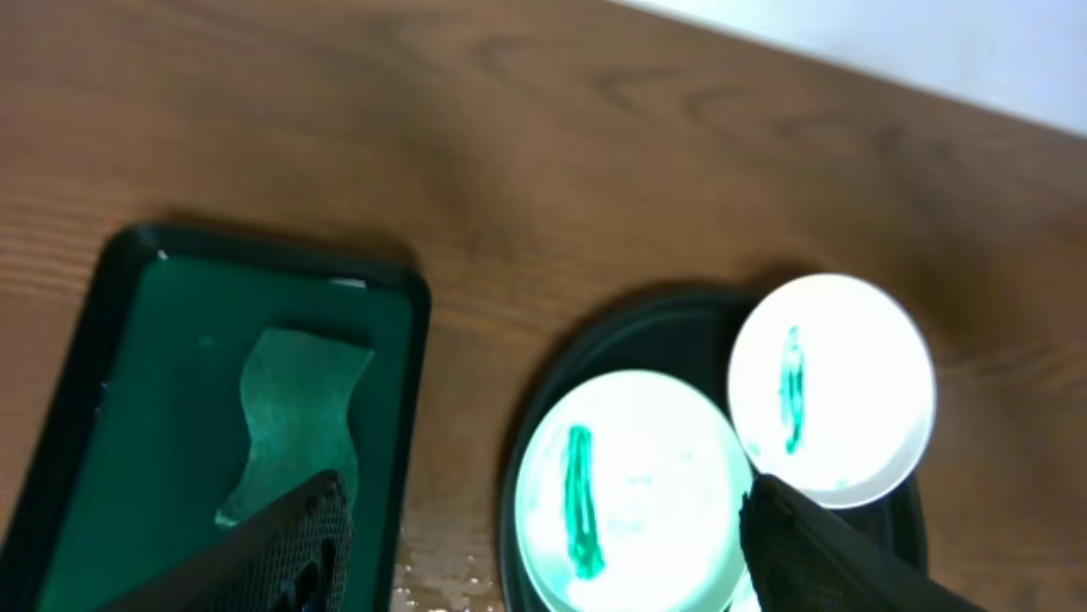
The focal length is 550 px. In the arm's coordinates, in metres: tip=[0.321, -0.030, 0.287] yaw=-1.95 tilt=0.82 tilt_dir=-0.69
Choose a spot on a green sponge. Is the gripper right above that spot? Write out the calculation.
Green sponge: at (303, 368)
Going straight down, the gripper lands at: (402, 487)
Offset right in the picture ≈ -0.068 m
Offset up in the picture ≈ 0.069 m
Picture right, in the arm's axes = (cos(yaw), sin(yaw)) = (cos(-1.95), sin(-1.95)) = (-0.370, -0.929)
Picture up, in the arm's axes = (-sin(yaw), cos(yaw)) = (0.929, -0.370)
Move = offset right × picture right + offset up × picture up = -0.068 × (-0.370, -0.929) + 0.069 × (0.929, -0.370) = (0.089, 0.038) m
Goal = tip + move = (0.321, -0.030) + (0.089, 0.038) = (0.410, 0.008) m
Distance to move = √(0.089² + 0.038²) = 0.097 m
Lined up (within 0.02 m)? 0.097 ≥ 0.02, so no
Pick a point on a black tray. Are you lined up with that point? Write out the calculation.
Black tray: at (670, 334)
Going straight down, the gripper lands at: (402, 487)
Offset right in the picture ≈ 0.200 m
Offset up in the picture ≈ 0.122 m
Picture right, in the arm's axes = (cos(yaw), sin(yaw)) = (cos(-1.95), sin(-1.95)) = (-0.370, -0.929)
Picture up, in the arm's axes = (-sin(yaw), cos(yaw)) = (0.929, -0.370)
Move = offset right × picture right + offset up × picture up = 0.200 × (-0.370, -0.929) + 0.122 × (0.929, -0.370) = (0.039, -0.231) m
Goal = tip + move = (0.321, -0.030) + (0.039, -0.231) = (0.360, -0.261) m
Distance to move = √(0.039² + (-0.231)²) = 0.234 m
Lined up (within 0.02 m)? 0.234 ≥ 0.02, so no
